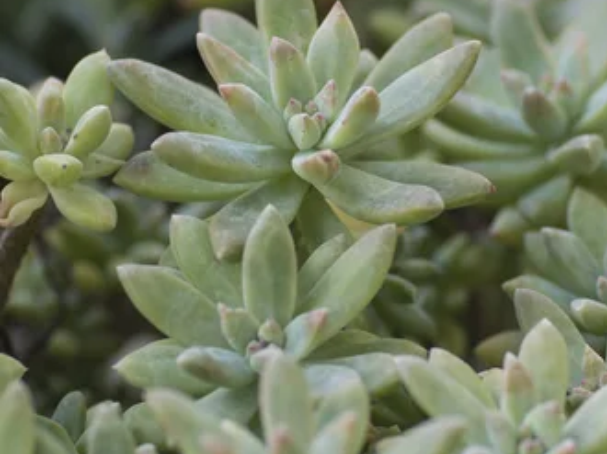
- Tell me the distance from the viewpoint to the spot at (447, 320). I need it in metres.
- about 0.505m
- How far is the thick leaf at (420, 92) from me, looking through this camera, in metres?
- about 0.436m
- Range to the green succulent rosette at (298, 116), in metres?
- about 0.430m
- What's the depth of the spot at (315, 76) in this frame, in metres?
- about 0.446m
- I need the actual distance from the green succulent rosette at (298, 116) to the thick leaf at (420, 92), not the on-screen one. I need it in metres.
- about 0.029m
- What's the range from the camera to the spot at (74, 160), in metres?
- about 0.424m
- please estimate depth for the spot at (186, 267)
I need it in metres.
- about 0.426m
